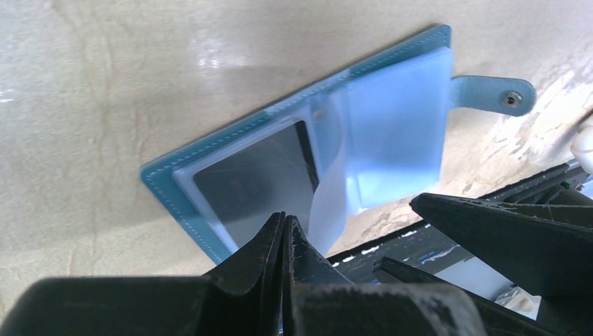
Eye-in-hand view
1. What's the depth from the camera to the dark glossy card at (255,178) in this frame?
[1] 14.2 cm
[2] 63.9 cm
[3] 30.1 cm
[1]
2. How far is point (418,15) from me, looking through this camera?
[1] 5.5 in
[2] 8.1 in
[1]
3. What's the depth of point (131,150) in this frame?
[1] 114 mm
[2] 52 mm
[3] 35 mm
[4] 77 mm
[1]
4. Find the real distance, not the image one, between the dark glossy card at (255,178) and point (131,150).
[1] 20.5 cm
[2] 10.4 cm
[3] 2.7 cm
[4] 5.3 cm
[4]
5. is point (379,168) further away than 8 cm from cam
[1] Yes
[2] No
[1]
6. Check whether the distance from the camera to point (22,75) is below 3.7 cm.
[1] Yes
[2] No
[2]
